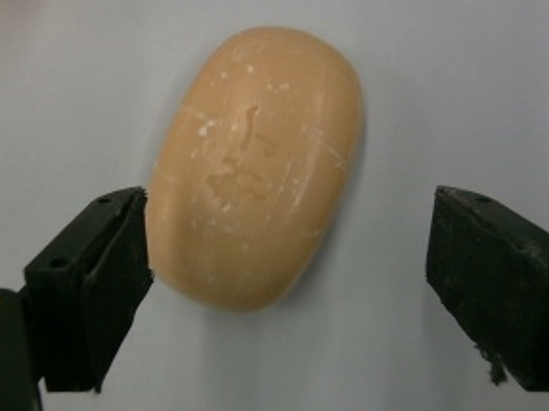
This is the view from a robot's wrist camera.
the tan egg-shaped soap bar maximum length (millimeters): 88
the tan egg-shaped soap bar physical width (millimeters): 55
